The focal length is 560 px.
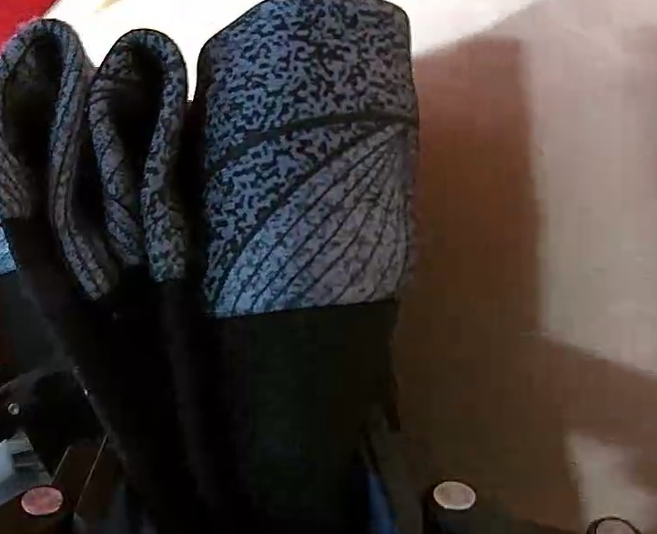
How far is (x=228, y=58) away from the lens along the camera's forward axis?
0.270 feet

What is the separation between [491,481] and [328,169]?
0.423 feet

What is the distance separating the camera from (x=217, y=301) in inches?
3.30

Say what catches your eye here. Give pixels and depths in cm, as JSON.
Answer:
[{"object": "pants", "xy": [304, 178], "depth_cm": 8.1}]

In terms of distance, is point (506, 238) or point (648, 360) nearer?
point (648, 360)

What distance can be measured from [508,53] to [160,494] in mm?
132

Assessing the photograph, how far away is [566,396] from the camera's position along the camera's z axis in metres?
0.141

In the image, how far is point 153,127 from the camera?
83 millimetres

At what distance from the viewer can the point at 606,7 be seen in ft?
0.372

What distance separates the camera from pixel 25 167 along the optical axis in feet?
0.247

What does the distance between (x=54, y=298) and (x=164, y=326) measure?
1.8 cm

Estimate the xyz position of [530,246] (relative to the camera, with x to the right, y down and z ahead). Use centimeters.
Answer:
(5.4, -0.5, 14.3)

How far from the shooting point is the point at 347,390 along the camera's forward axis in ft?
0.292

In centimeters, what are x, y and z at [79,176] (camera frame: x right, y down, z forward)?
(-3.7, -1.4, 7.9)

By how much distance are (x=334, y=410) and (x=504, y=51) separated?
0.105 m

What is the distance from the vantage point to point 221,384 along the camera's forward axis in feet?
0.283

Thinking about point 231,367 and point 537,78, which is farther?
point 537,78

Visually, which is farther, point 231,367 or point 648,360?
point 648,360
